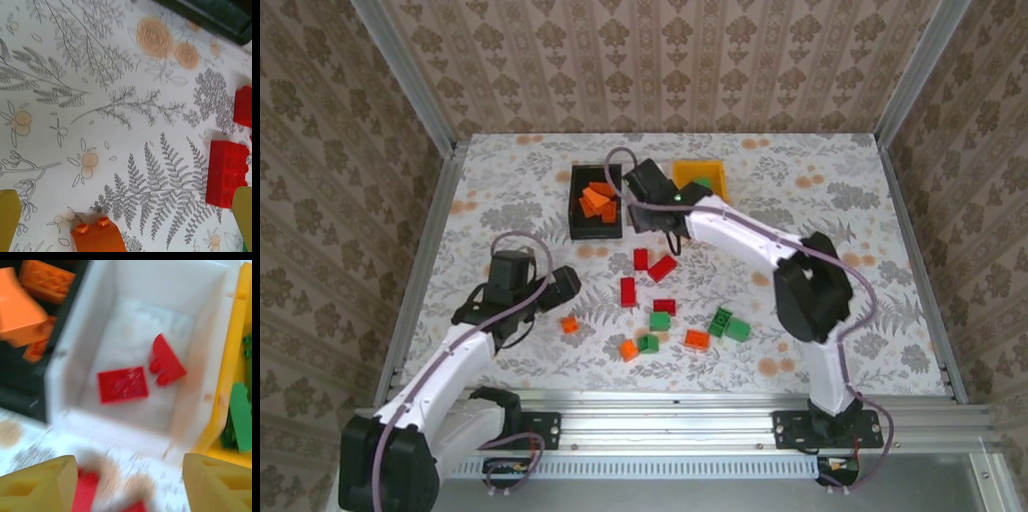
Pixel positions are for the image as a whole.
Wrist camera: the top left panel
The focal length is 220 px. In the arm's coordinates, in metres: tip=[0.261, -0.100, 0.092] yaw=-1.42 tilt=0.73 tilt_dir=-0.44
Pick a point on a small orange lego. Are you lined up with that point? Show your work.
Small orange lego: at (97, 238)
Spot straight below the gripper: (79, 177)
Offset right in the picture ≈ 0.009 m
Offset up in the picture ≈ -0.040 m
Picture right, in the arm's axes = (cos(yaw), sin(yaw)) = (cos(-1.42), sin(-1.42)) = (0.150, -0.989)
Picture up, in the arm's axes = (-sin(yaw), cos(yaw)) = (0.989, 0.150)
Move = offset right × picture right + offset up × picture up = 0.009 × (0.150, -0.989) + (-0.040) × (0.989, 0.150) = (-0.038, -0.015) m
New position = tip + move = (0.261, -0.100) + (-0.038, -0.015) = (0.223, -0.115) m
Length of the move = √((-0.038)² + (-0.015)²) = 0.041 m
Lined up (within 0.02 m)? 0.041 ≥ 0.02, so no
